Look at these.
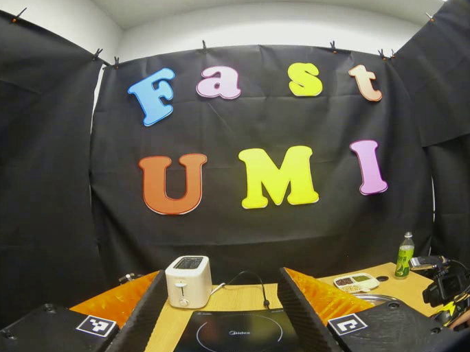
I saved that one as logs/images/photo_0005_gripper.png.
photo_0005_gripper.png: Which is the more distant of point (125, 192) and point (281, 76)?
The more distant is point (281, 76).
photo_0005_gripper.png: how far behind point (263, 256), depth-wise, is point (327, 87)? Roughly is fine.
Estimated 0.21m.
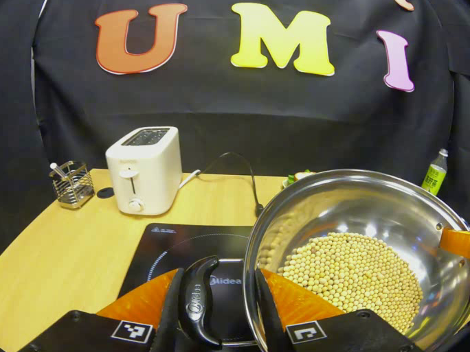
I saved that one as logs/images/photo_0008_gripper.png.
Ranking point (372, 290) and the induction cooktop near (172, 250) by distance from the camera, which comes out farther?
The induction cooktop near (172, 250) lies farther out.
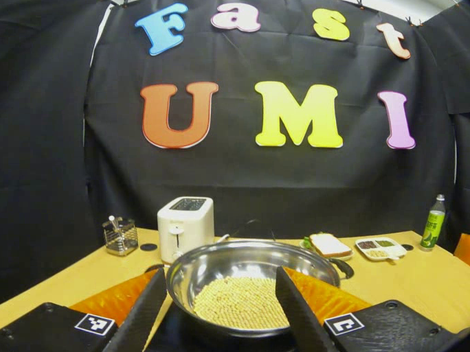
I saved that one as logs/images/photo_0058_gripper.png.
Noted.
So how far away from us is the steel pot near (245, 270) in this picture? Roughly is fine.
The camera is 0.44m from the steel pot near (245, 270).
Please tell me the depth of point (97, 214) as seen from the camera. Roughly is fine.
It's 0.86m away.
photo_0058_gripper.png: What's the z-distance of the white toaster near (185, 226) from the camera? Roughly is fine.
Somewhere near 0.54m.
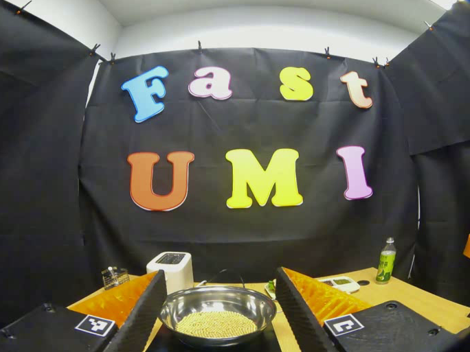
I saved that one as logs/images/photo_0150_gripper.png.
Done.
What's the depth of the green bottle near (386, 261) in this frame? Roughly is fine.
That's 0.65m.
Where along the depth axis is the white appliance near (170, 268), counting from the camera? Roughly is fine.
Roughly 0.65m from the viewpoint.
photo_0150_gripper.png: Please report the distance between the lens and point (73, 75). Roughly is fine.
Looks like 0.90m.
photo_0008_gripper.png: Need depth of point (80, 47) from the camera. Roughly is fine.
0.51m, roughly.
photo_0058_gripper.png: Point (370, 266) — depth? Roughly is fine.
Point (370, 266) sits about 0.50m away.
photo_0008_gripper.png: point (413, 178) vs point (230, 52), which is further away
point (413, 178)
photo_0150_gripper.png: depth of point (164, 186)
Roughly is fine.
Its depth is about 1.04m.
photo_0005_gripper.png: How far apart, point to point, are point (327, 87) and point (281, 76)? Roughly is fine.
Roughly 0.30m.
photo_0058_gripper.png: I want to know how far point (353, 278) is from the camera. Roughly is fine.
0.46m.
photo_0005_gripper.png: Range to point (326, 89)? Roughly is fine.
Roughly 1.18m.
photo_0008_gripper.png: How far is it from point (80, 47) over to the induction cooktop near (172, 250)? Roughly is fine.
That's roughly 0.83m.
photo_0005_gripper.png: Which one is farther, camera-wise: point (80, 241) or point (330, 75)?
Point (330, 75) is deeper.
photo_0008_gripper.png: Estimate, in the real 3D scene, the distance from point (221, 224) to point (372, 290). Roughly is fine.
~0.36m
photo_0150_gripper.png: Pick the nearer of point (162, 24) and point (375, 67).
Point (375, 67), I think.
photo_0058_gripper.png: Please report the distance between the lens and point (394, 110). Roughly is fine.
Roughly 0.82m from the viewpoint.
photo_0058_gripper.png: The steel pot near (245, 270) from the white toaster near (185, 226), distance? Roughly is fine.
They're about 0.20m apart.
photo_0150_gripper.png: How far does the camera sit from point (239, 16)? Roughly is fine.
Around 1.82m.
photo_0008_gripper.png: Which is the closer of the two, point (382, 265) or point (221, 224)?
Point (382, 265) is closer to the camera.
